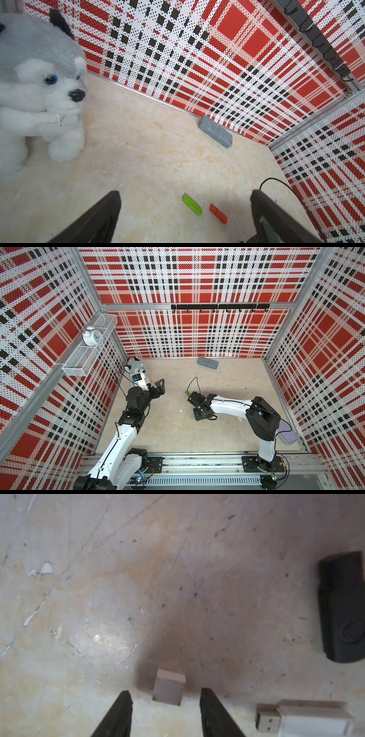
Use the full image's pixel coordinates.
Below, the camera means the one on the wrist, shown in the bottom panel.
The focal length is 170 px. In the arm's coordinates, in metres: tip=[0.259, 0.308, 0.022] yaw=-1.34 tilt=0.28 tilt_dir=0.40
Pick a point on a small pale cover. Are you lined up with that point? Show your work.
Small pale cover: at (168, 687)
Going straight down, the gripper lands at: (165, 696)
Gap right in the image ≈ 0.001 m
Gap up in the image ≈ 0.005 m
Image right, in the arm's axes = (cos(yaw), sin(yaw)) = (cos(-1.34), sin(-1.34)) = (0.229, -0.973)
Image up, in the arm's axes = (-sin(yaw), cos(yaw)) = (0.973, 0.229)
Move = gap right × image right + gap up × image up = 0.001 × (0.229, -0.973) + 0.005 × (0.973, 0.229) = (0.005, 0.000) m
New position = tip + move = (0.259, 0.308) + (0.005, 0.000) = (0.264, 0.308) m
Length of the move = √(0.005² + 0.000²) = 0.005 m
Lined up (within 0.02 m)? 0.005 < 0.02, so yes
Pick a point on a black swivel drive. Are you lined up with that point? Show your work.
Black swivel drive: at (344, 609)
Going straight down, the gripper lands at: (165, 696)
Gap right in the image ≈ 0.090 m
Gap up in the image ≈ 0.052 m
Image right, in the arm's axes = (cos(yaw), sin(yaw)) = (cos(-1.34), sin(-1.34)) = (0.229, -0.973)
Image up, in the arm's axes = (-sin(yaw), cos(yaw)) = (0.973, 0.229)
Move = gap right × image right + gap up × image up = 0.090 × (0.229, -0.973) + 0.052 × (0.973, 0.229) = (0.071, -0.076) m
New position = tip + move = (0.259, 0.308) + (0.071, -0.076) = (0.330, 0.232) m
Length of the move = √(0.071² + (-0.076)²) = 0.104 m
Lined up (within 0.02 m)? 0.104 ≥ 0.02, so no
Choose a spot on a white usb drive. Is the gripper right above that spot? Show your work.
White usb drive: at (304, 723)
Going straight down, the gripper lands at: (165, 696)
Gap right in the image ≈ 0.086 m
Gap up in the image ≈ -0.016 m
Image right, in the arm's axes = (cos(yaw), sin(yaw)) = (cos(-1.34), sin(-1.34)) = (0.229, -0.973)
Image up, in the arm's axes = (-sin(yaw), cos(yaw)) = (0.973, 0.229)
Move = gap right × image right + gap up × image up = 0.086 × (0.229, -0.973) + (-0.016) × (0.973, 0.229) = (0.004, -0.087) m
New position = tip + move = (0.259, 0.308) + (0.004, -0.087) = (0.263, 0.221) m
Length of the move = √(0.004² + (-0.087)²) = 0.087 m
Lined up (within 0.02 m)? 0.087 ≥ 0.02, so no
